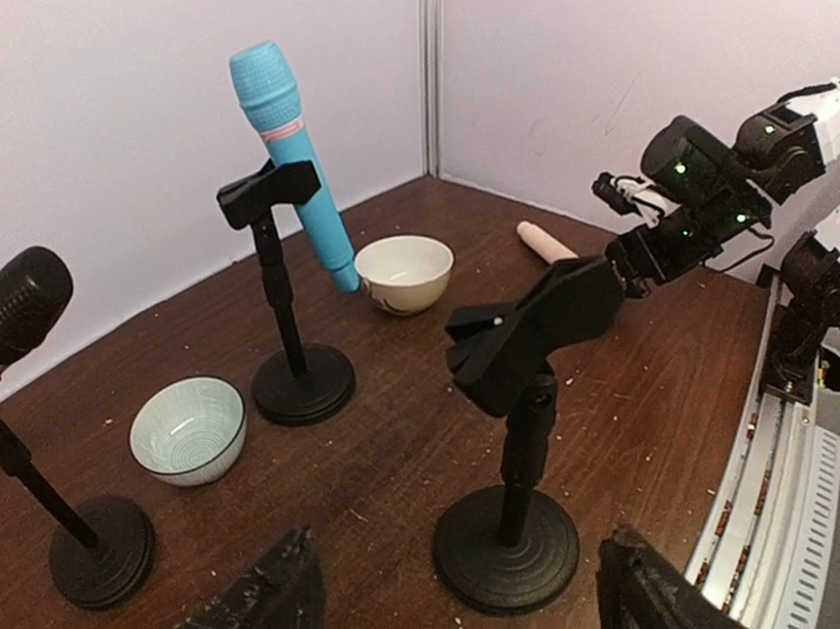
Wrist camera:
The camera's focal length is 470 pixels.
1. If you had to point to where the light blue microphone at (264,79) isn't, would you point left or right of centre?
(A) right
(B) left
(A) right
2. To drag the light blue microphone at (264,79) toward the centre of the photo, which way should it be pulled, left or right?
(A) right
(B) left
(A) right
